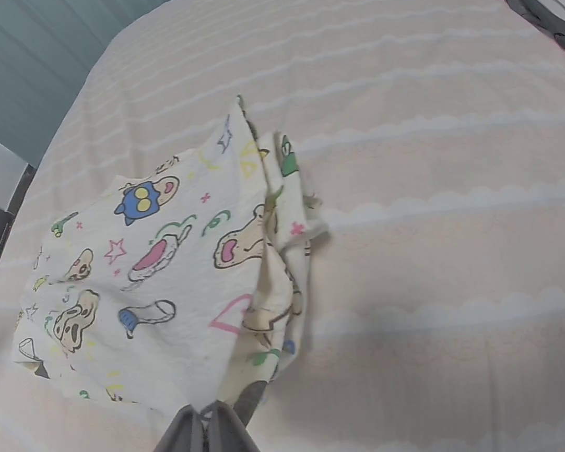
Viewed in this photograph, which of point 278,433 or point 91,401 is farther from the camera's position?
point 91,401

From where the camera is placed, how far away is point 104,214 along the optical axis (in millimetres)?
194

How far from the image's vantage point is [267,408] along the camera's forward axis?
5.70 inches

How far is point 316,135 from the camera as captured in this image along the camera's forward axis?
25.2 centimetres

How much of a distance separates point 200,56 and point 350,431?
54.4cm

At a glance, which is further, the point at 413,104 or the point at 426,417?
the point at 413,104

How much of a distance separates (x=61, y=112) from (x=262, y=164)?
6.449 feet

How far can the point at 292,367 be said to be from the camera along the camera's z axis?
0.515 feet

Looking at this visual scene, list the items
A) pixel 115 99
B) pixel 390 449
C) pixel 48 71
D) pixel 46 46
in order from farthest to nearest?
pixel 48 71 > pixel 46 46 > pixel 115 99 > pixel 390 449

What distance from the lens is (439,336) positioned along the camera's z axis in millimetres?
149

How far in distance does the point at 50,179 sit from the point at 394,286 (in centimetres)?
58.1

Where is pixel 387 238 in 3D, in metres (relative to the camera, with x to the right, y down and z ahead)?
(0.072, 0.007, 0.188)

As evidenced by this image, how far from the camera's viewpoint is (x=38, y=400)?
0.543 ft

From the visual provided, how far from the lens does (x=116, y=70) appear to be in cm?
59.3

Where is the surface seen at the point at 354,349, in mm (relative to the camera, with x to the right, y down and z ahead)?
(46, 72, 156)

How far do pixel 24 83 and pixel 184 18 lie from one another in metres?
1.34

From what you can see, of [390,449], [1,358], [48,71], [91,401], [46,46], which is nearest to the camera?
[390,449]

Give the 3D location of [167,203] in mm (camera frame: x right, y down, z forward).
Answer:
(-82, -18, 184)

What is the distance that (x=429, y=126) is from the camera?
0.23m

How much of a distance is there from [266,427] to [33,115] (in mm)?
2138

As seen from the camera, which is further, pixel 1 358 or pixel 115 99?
pixel 115 99

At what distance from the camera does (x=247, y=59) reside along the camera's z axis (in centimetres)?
36.9

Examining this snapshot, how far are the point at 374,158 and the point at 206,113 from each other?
0.21m
